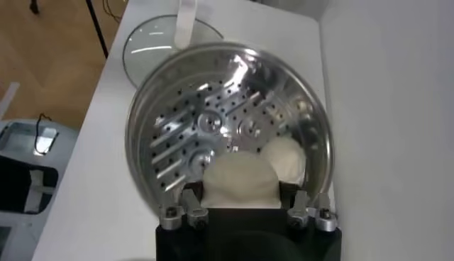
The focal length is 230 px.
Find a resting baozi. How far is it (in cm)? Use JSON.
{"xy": [289, 157], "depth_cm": 35.3}
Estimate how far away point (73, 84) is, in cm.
130.1
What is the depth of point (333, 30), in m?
0.690
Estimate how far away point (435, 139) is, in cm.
35.7
